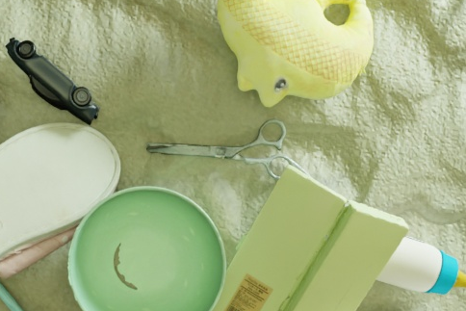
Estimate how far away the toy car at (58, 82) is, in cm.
86.3
